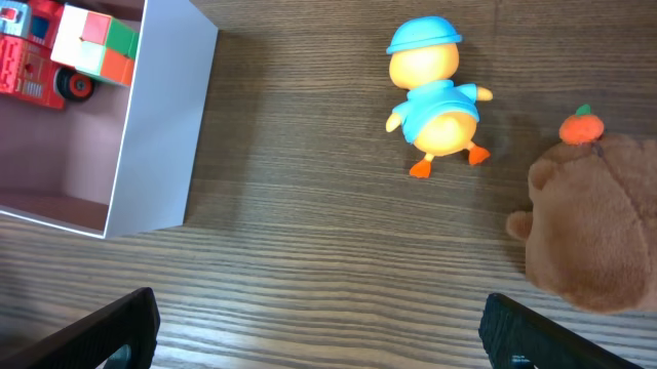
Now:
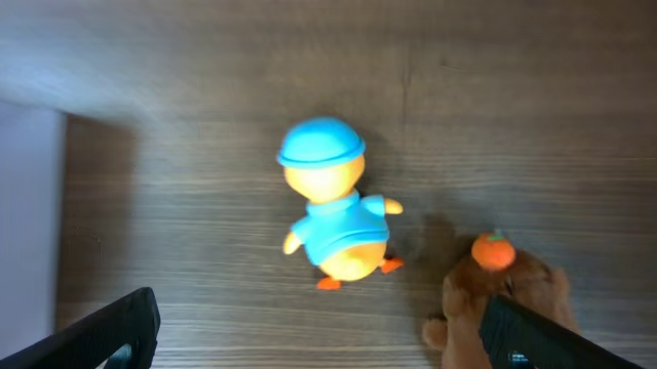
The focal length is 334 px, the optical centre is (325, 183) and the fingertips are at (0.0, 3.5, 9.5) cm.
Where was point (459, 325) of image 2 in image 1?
[546, 192]
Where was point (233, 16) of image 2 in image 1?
out of view
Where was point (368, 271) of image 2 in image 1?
[459, 142]
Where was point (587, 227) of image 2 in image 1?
out of view
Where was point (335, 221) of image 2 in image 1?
[433, 96]
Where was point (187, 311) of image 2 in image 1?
[293, 192]
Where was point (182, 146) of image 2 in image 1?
[304, 54]
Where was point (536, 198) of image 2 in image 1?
[624, 102]
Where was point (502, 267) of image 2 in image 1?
[591, 138]
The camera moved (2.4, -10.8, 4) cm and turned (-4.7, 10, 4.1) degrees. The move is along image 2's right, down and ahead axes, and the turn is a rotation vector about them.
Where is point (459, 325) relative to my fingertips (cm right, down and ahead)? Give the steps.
Match in image 1: (546, 192)
Lens distortion: small
Without the rotation = (546, 192) rotated by (4.7, -10, -4.1) degrees = (470, 152)
Parallax in y = 152 - 325 = -173 px
Pixels from centre = 152 - 183 = -31 px
Depth = (focal length · move down - pixels from centre · move ahead) / parallax = (334 · (-10.8) - (-31) · 4) / (-173) = (-3607.2 - (-124)) / (-173) = -3483.2 / (-173) = 20.1 cm
Right of the camera = (x - centre x) · depth / focal length = (459 - 325) · 20.1 / 334 = 8.1 cm
Down from the camera = (y - centre y) · depth / focal length = (325 - 183) · 20.1 / 334 = 8.5 cm
Offset = (right, down, depth) - fingertips = (8.1, 8.5, 20.1) - (0.0, 3.5, 9.5) = (8.1, 5.0, 10.6) cm
If I closed now, would that point be between the fingertips? no
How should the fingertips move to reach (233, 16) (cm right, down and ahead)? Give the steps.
Match in image 1: out of view, so can't triangulate
Depth ≈ 23.1 cm
Right of the camera = (x - centre x) · depth / focal length = (233 - 325) · 23.1 / 334 = -6.4 cm
Down from the camera = (y - centre y) · depth / focal length = (16 - 183) · 23.1 / 334 = -11.6 cm
Offset = (right, down, depth) - fingertips = (-6.4, -11.6, 23.1) - (0.0, 3.5, 9.5) = (-6.4, -15.1, 13.6) cm
If I closed now, would that point be between the fingertips? no
